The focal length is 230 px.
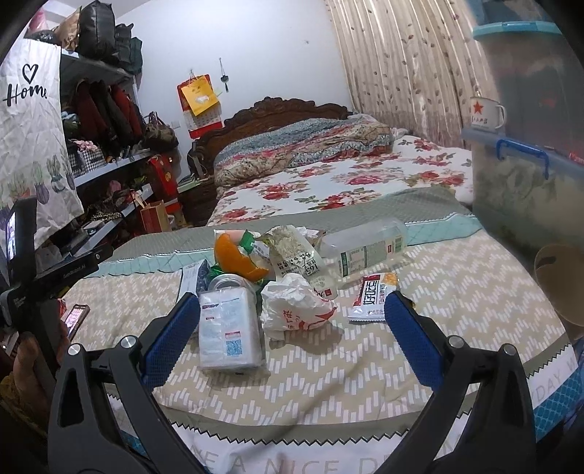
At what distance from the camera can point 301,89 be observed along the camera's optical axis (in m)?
2.070

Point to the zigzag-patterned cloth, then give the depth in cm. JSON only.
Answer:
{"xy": [329, 365], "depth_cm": 20.3}

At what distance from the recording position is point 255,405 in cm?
17.4

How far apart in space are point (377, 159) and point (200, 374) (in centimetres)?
134.9

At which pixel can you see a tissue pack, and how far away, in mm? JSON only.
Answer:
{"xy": [228, 326], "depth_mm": 218}

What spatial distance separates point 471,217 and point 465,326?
313 mm

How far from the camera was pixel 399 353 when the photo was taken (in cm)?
19.2

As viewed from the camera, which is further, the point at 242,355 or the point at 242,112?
the point at 242,112

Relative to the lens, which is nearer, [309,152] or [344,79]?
[309,152]

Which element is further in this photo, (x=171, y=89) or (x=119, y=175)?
(x=171, y=89)

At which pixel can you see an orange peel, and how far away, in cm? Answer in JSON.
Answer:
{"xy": [235, 259], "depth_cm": 28.4}

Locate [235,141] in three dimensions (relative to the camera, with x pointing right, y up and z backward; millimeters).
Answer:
(-567, 921, -2062)

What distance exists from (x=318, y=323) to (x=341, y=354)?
43 mm

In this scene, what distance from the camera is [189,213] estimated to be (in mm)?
1993

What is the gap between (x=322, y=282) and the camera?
0.965ft

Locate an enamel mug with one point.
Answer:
(485, 114)

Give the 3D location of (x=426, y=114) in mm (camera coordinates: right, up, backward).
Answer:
(956, 849, -1223)

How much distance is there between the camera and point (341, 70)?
2.001m

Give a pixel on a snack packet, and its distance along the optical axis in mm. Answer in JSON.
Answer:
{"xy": [372, 297], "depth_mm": 259}

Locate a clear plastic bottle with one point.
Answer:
(365, 244)

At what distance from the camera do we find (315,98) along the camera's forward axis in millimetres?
2133

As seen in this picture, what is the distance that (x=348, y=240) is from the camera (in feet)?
1.013

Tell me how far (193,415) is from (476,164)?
763 millimetres
